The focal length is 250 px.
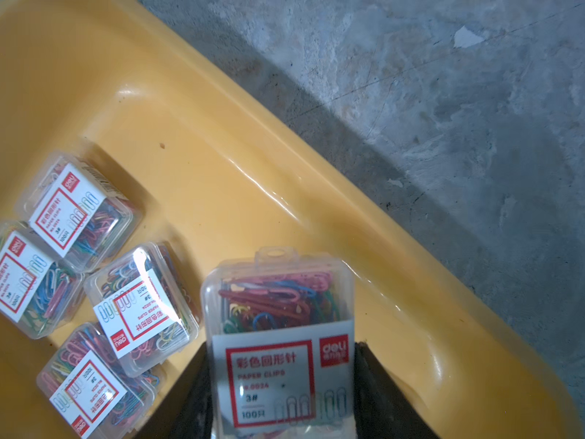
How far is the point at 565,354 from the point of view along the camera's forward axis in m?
0.188

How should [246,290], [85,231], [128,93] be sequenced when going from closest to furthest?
[246,290], [85,231], [128,93]

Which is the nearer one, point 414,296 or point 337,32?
point 414,296

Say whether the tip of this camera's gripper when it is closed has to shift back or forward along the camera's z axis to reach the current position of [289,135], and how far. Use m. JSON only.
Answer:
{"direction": "forward", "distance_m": 0.020}

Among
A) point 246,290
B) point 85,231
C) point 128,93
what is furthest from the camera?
point 128,93

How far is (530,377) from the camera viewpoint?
0.385 ft

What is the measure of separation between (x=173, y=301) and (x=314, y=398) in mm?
110

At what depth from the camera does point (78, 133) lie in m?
0.177

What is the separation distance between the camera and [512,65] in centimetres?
18.9

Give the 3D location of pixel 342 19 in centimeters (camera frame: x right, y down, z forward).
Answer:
(3.8, -14.2, 18.8)

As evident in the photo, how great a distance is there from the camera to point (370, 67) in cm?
18.8

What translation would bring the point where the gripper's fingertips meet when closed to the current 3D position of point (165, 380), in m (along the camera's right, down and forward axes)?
(-0.089, 0.060, 0.082)

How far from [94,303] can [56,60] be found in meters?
0.143

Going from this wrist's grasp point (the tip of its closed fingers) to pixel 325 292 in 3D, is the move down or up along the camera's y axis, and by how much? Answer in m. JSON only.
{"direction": "up", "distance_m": 0.027}

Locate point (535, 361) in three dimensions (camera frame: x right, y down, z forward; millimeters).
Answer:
(107, 58, 115)

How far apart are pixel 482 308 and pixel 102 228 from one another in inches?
8.60

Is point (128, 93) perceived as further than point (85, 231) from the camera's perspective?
Yes

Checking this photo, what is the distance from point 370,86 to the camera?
0.188m

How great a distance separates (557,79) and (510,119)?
0.043 meters

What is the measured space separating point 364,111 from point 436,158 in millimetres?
62

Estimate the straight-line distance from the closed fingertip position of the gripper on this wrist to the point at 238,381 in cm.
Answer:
2.1

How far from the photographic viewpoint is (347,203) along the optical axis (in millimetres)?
117

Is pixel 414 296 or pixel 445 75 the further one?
pixel 445 75

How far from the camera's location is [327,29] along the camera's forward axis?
18.8cm

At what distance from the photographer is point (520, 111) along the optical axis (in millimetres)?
189

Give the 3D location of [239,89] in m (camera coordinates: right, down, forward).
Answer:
(-0.026, -0.059, 0.118)

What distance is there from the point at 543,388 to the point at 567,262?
0.397ft
